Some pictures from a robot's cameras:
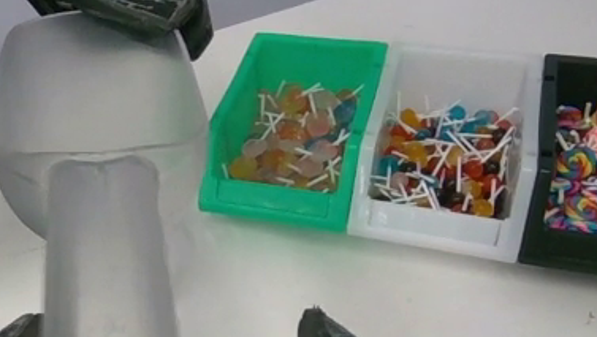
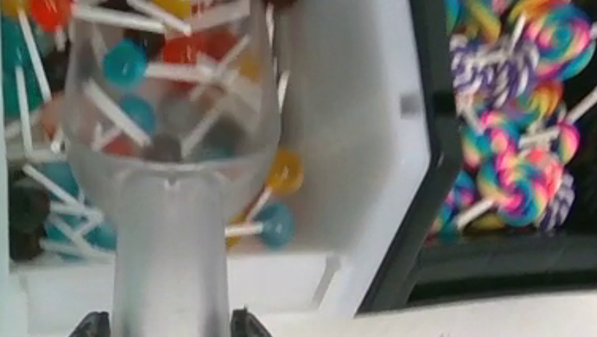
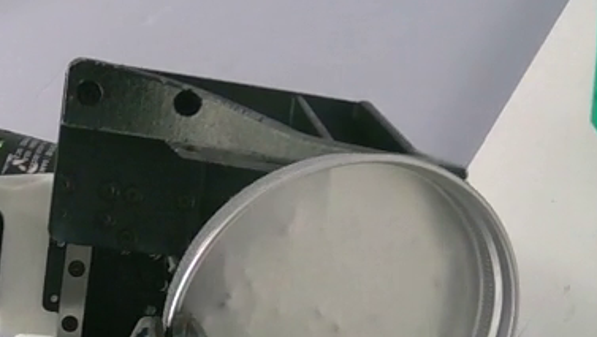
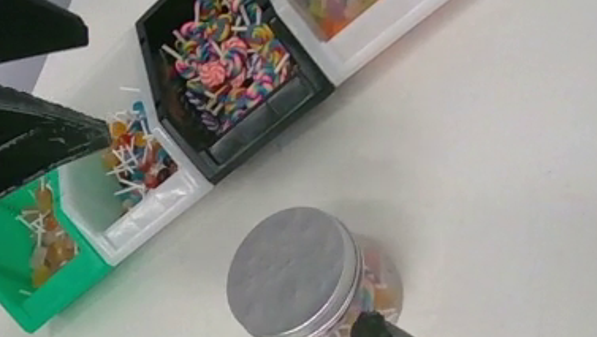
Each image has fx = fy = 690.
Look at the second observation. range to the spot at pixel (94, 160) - 6.5 inches
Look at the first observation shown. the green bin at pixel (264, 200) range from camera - 21.3 inches
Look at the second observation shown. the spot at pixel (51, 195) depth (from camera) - 7.7 inches
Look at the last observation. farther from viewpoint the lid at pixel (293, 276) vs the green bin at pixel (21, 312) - the green bin
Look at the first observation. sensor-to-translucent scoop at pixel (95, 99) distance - 7.6 inches
